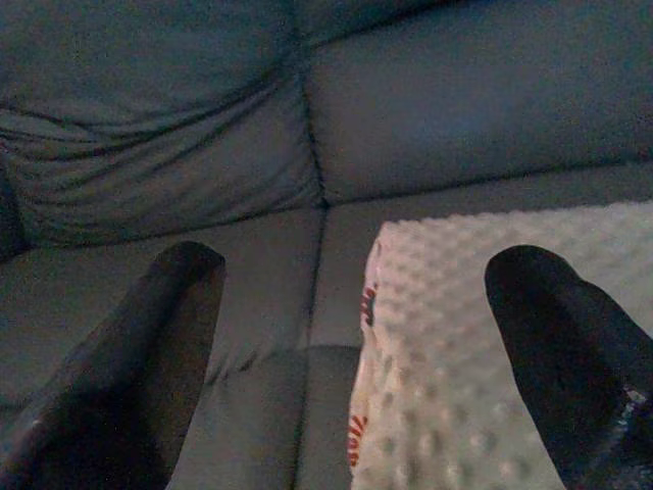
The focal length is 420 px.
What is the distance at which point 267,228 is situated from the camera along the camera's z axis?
504 millimetres

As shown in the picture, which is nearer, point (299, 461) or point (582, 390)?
point (582, 390)

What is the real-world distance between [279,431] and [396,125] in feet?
1.33

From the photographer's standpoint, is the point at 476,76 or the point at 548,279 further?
the point at 476,76

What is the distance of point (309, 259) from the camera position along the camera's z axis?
0.45m

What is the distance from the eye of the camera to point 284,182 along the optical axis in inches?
22.98

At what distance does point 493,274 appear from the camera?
102 millimetres

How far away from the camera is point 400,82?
20.92 inches

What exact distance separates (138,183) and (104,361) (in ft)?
1.87

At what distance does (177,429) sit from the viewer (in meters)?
0.07

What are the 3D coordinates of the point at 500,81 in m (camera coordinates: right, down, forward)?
(0.208, -0.202, 0.507)

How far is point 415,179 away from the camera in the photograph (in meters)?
0.55

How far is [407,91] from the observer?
0.53 meters

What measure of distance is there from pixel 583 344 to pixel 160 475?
0.07 m

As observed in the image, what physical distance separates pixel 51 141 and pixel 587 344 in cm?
66.8

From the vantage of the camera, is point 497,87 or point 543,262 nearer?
point 543,262

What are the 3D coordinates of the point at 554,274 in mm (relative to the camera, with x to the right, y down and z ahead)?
(45, 6, 83)

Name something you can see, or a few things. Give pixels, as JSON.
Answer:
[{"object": "small red-marked tag", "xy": [366, 304]}]
